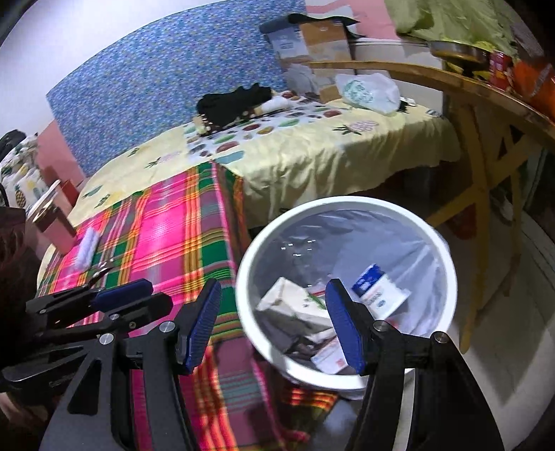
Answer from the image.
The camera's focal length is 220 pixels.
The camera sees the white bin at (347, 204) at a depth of 0.292 m.
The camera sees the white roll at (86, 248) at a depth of 0.318 m.
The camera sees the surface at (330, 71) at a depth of 0.955 m.
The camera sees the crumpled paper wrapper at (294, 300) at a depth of 0.236 m.
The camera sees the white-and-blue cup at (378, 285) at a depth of 0.231 m.
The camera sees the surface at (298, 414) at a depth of 0.162 m.
